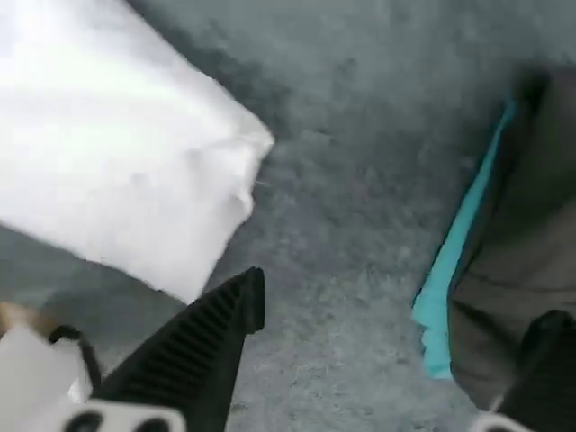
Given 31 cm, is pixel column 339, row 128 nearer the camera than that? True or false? True.
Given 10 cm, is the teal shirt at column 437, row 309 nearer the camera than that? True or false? False.
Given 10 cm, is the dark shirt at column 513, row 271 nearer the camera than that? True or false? False.
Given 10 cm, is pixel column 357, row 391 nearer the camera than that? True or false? False.
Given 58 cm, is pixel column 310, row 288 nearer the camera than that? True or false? True.
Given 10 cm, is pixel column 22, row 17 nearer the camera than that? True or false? False.
